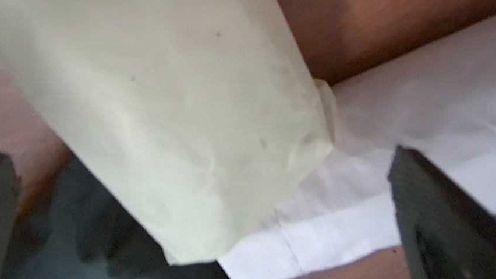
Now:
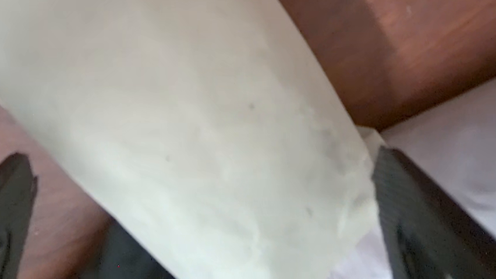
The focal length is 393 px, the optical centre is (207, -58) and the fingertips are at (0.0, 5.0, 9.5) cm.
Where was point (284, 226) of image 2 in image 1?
[239, 156]
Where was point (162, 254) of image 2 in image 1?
[116, 184]
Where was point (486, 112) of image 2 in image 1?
[427, 68]
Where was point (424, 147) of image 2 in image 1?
[369, 98]
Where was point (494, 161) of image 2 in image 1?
[430, 110]
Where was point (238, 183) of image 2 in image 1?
[199, 110]
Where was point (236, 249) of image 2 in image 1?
[192, 176]
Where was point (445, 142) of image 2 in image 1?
[388, 94]
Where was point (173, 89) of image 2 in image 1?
[142, 9]
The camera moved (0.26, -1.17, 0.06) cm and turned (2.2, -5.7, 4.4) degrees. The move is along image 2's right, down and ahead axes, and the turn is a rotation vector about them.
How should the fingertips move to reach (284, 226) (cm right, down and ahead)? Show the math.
Match in image 1: (239, 156)
Lens distortion: small
With the camera's turn undone = (239, 156) rotated by (-2.2, 5.7, -4.4) degrees = (298, 175)
Parallax in y = 175 − 226 = -51 px
Pixels from centre = 175 − (-58) = 233 px
Depth = (focal length × move down − pixels from centre × move ahead) ÷ parallax = (393 × (-1.17) − 233 × 0.06) ÷ (-51) = (-459.81 − 13.98) ÷ (-51) = -473.79 ÷ (-51) = 9.3 cm
Right of the camera ≈ 1.9 cm
Down from the camera ≈ 6.3 cm
Offset = (right, down, depth) − fingertips = (1.9, 6.3, 9.3) − (0.0, 5.0, 9.5) = (1.9, 1.3, -0.2) cm
Is that point where the fingertips would close? maybe
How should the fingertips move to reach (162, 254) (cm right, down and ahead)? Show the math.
Match in image 1: (116, 184)
Lens distortion: small
With the camera's turn undone = (116, 184) rotated by (-2.2, 5.7, -4.4) degrees = (174, 206)
Parallax in y = 206 − 254 = -48 px
Pixels from centre = 206 − (-58) = 264 px
Depth = (focal length × move down − pixels from centre × move ahead) ÷ parallax = (393 × (-1.17) − 264 × 0.06) ÷ (-48) = (-459.81 − 15.84) ÷ (-48) = -475.65 ÷ (-48) = 9.9 cm
Right of the camera ≈ -1.1 cm
Down from the camera ≈ 7.4 cm
Offset = (right, down, depth) − fingertips = (-1.1, 7.4, 9.9) − (0.0, 5.0, 9.5) = (-1.1, 2.4, 0.4) cm
Is that point where the fingertips would close? no
